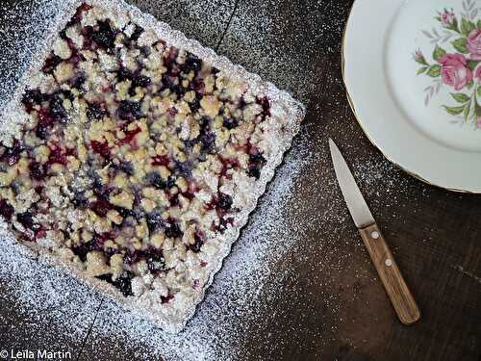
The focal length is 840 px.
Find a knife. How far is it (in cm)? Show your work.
Pixel: (375, 241)
Opposite edges: (329, 139), (412, 322)
Apparent span = sqrt((412 - 329)**2 + (322 - 139)**2) = 201 px
Actual span ~ 17.3 cm
Distance = focal length * actual span / apparent span = 840 * 17.3 / 201 = 72.3 cm
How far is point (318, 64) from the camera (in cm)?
74.7
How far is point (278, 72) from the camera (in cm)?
74.9
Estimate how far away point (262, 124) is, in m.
0.72
